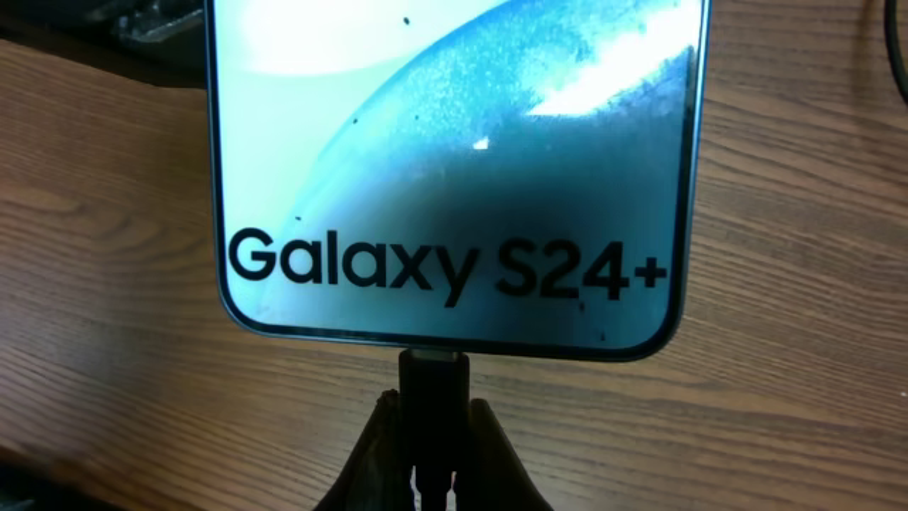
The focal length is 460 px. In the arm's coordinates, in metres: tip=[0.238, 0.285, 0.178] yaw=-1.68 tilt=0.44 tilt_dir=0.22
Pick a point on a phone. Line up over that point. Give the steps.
Phone: pixel (456, 136)
Going straight down, the gripper lands at: (449, 422)
Gap right in the image ≈ 0.005 m
Gap up in the image ≈ 0.052 m
Image right, in the arm's axes = (cos(yaw), sin(yaw)) = (cos(-1.68), sin(-1.68)) = (-0.109, -0.994)
Image up, in the arm's axes = (-sin(yaw), cos(yaw)) = (0.994, -0.109)
Move = gap right × image right + gap up × image up = 0.005 × (-0.109, -0.994) + 0.052 × (0.994, -0.109) = (0.051, -0.011) m
Target = tip + move = (0.238, 0.285) + (0.051, -0.011) = (0.289, 0.274) m
Distance to move = √(0.051² + (-0.011)²) = 0.052 m
Lined up before moving (within 0.02 m)? 0.052 ≥ 0.02, so no
